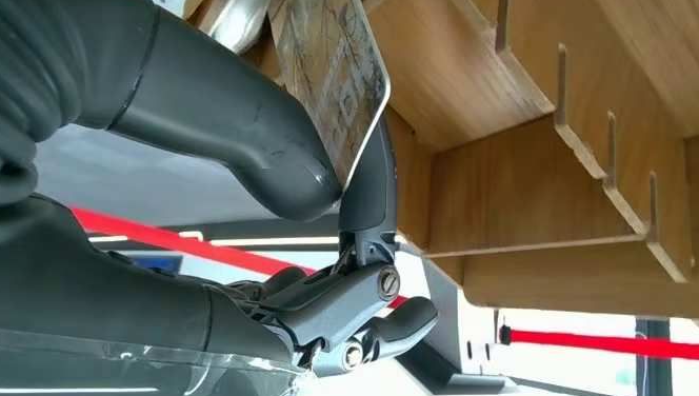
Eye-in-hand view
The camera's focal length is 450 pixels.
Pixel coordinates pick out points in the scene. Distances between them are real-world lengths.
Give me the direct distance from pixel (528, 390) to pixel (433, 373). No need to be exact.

It comes to 284 cm.

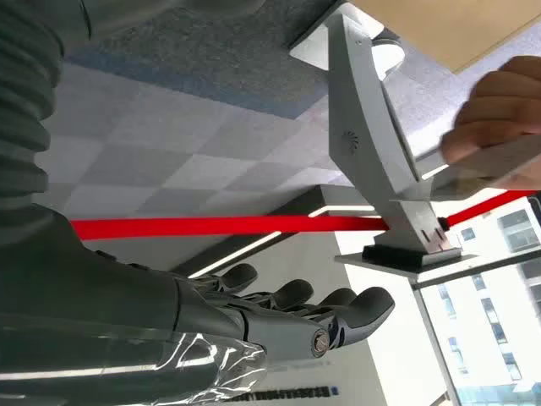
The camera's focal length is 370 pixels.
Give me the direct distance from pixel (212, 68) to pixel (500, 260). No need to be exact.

It comes to 303 cm.

